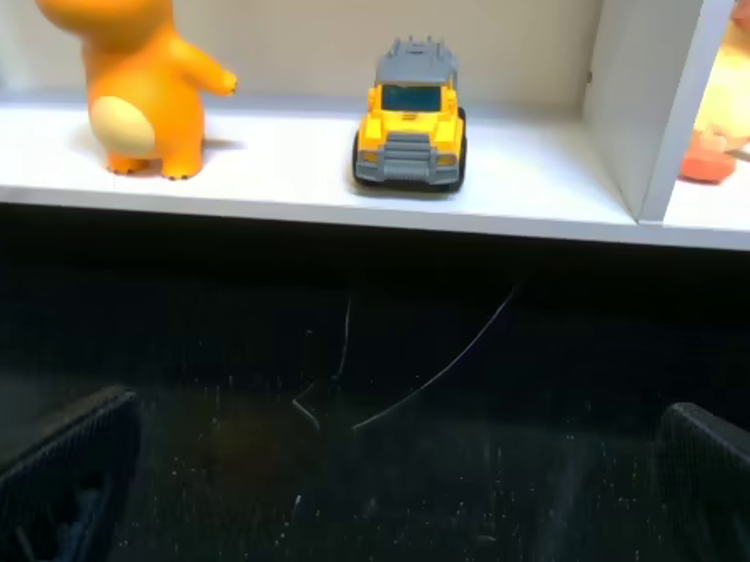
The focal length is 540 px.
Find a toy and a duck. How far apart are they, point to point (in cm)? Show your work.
Toy: at (408, 148), depth ~ 28.6 cm
Duck: at (734, 120), depth ~ 31.8 cm
Offset across the image ~ 19.8 cm
Depth offset = 31.8 - 28.6 = 3.2 cm
Distance = sqrt(offset across the image**2 + depth offset**2) = sqrt(19.8**2 + 3.2**2) = 20.1 cm
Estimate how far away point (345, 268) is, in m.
0.407
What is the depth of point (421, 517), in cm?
24.2
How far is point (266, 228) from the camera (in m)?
0.456
